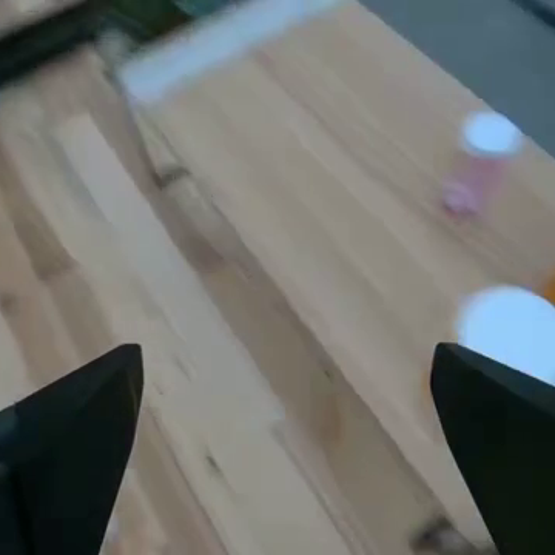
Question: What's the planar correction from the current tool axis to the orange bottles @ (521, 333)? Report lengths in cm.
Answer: right 10.4, then down 3.6

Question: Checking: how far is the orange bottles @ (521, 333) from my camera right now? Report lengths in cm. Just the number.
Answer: 20.2

